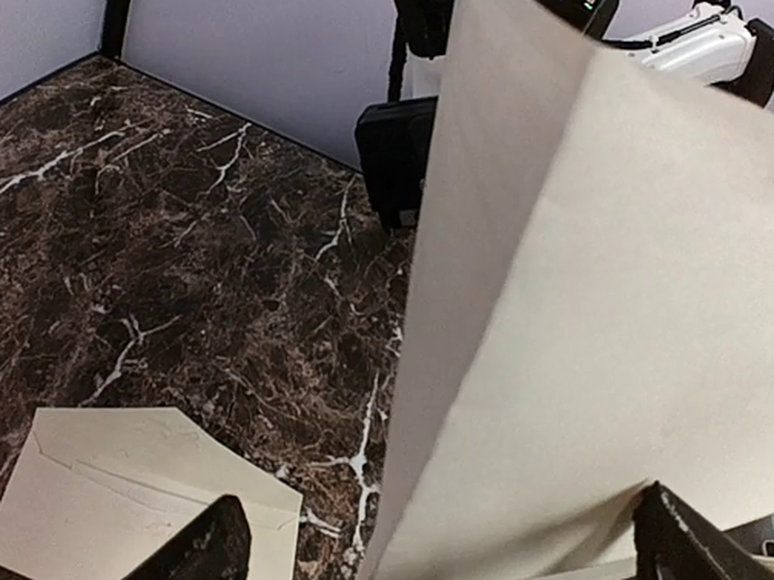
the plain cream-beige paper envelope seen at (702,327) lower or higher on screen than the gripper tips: higher
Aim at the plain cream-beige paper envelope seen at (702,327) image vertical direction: up
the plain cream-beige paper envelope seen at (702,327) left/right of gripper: right
